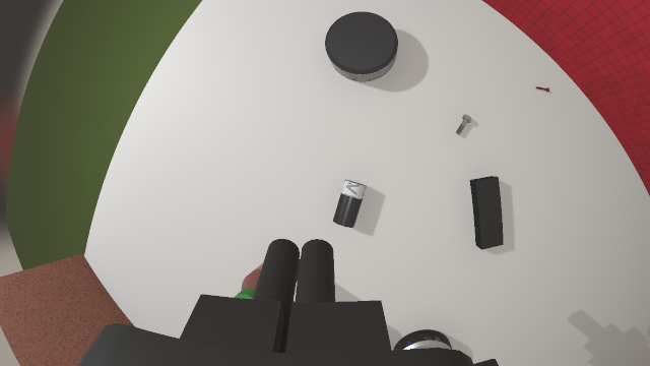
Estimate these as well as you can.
how far should the hand go to the side and up or down to be in front of the can @ (362, 46)
Use centimeters. -> 5.0 cm right, then 10.3 cm up
How far is it, along the gripper's heading, from the fingertips to the can @ (362, 46) (centimeters)? -> 22.9 cm
Can you tell me how I should move the hand, sideways, vertically and forward or back, to get to the point at (408, 1) (centimeters)? -> 12.1 cm right, then 18.0 cm up, then 27.8 cm forward
